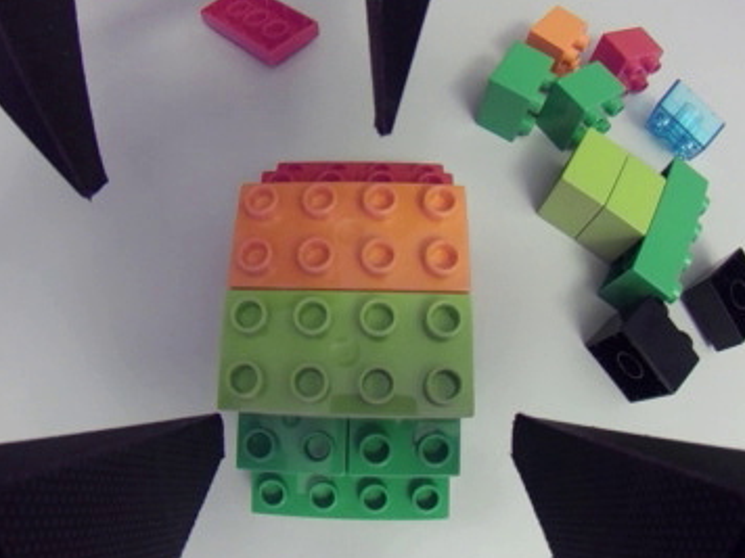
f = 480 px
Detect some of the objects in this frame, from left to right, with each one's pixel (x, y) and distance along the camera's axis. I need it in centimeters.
green toy brick: [283, 352], 11.4 cm
green toy brick: [283, 494], 13.7 cm
orange toy brick: [289, 235], 12.2 cm
green toy brick: [289, 444], 12.8 cm
green toy brick: [392, 448], 12.6 cm
lime green toy brick: [513, 97], 17.3 cm
orange toy brick: [561, 34], 18.2 cm
green toy brick: [589, 97], 17.1 cm
lime green toy brick: [593, 170], 16.0 cm
lime green toy brick: [626, 216], 15.5 cm
red toy brick: [630, 53], 18.1 cm
black toy brick: [641, 350], 14.1 cm
lime green toy brick: [653, 268], 14.9 cm
translucent blue toy brick: [683, 122], 17.5 cm

